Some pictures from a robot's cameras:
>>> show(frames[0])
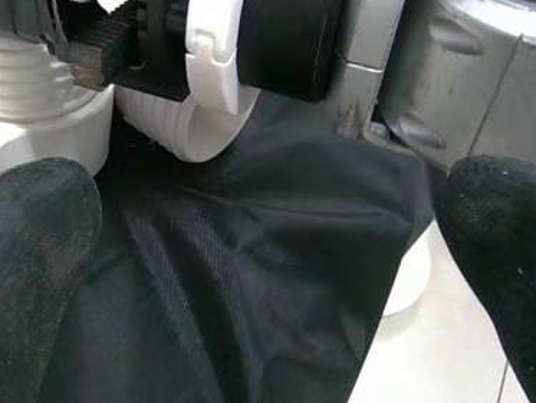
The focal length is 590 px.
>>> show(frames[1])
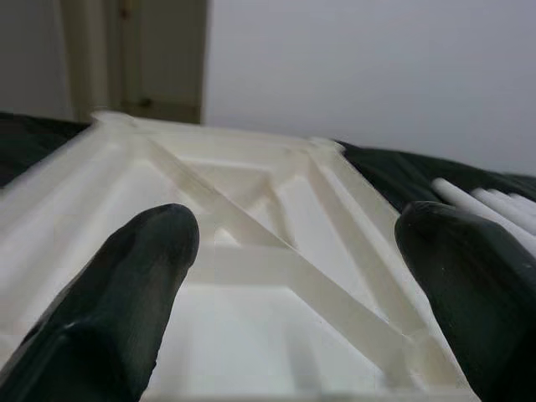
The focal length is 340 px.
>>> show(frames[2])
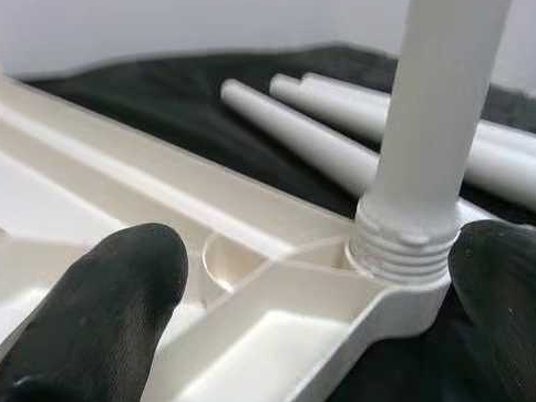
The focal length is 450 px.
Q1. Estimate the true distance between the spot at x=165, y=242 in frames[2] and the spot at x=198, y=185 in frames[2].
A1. Approx. 18.9 cm.

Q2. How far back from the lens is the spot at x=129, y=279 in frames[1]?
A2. Approx. 6.3 cm.

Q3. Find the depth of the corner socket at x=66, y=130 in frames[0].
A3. Approx. 18.1 cm.

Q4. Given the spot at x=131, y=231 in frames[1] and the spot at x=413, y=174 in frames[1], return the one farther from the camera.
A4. The spot at x=413, y=174 in frames[1].

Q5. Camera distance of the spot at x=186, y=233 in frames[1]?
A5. Approx. 9.2 cm.

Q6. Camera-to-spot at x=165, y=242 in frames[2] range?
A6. Approx. 9.2 cm.

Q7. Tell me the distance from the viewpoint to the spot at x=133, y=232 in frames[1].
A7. Approx. 7.4 cm.

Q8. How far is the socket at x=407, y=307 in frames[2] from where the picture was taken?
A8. Approx. 19.8 cm.

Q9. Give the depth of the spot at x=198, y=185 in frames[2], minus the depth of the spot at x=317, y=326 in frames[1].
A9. 6.3 cm.

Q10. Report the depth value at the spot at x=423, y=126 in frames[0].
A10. Approx. 12.8 cm.

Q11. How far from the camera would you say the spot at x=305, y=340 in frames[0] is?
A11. Approx. 20.0 cm.

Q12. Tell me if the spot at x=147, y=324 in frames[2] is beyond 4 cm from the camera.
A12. Yes.

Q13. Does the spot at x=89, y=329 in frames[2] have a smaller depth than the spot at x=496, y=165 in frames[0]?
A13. Yes.

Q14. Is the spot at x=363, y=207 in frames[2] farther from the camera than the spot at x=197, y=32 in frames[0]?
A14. Yes.

